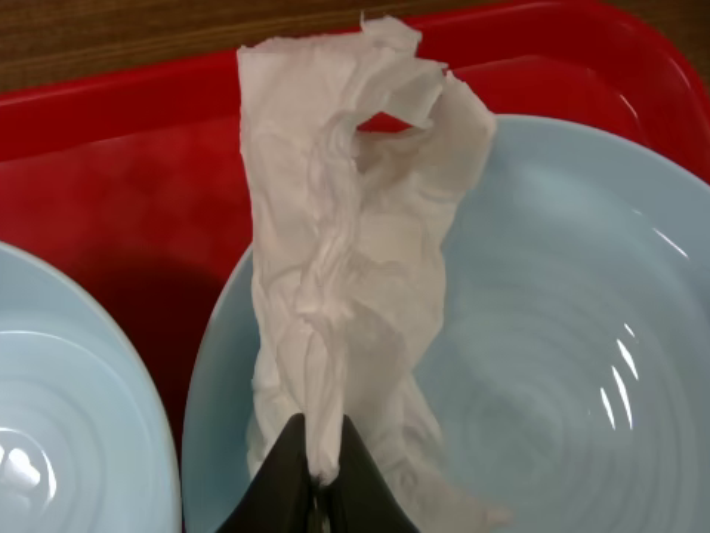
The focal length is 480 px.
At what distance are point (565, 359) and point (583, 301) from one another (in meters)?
0.020

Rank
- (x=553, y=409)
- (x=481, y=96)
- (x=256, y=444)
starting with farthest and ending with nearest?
(x=481, y=96), (x=553, y=409), (x=256, y=444)

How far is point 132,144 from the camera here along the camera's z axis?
0.515 feet

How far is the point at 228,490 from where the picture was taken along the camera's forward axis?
0.122m

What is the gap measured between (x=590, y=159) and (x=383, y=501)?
132 millimetres

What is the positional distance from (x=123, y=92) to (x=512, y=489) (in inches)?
6.77

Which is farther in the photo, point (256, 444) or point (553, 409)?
point (553, 409)

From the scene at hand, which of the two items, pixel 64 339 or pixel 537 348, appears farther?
pixel 537 348

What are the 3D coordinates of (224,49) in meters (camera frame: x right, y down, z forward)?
(-0.047, -0.078, 0.170)

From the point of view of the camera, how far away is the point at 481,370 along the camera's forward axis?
0.151m

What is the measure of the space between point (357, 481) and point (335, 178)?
0.062 m

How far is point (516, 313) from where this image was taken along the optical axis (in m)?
0.155

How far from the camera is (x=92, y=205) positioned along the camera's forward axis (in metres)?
0.151

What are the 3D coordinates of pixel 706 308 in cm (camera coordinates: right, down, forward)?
(10.9, 1.3, 15.5)

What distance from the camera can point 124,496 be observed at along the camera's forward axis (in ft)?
0.415

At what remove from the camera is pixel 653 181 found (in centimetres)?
15.3

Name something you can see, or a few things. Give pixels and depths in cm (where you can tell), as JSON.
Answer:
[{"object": "red tray", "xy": [74, 165], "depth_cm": 15.3}, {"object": "large light-blue plate", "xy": [590, 341], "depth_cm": 15.5}, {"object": "crumpled white tissue", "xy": [346, 252]}]

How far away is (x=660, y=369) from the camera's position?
0.155m
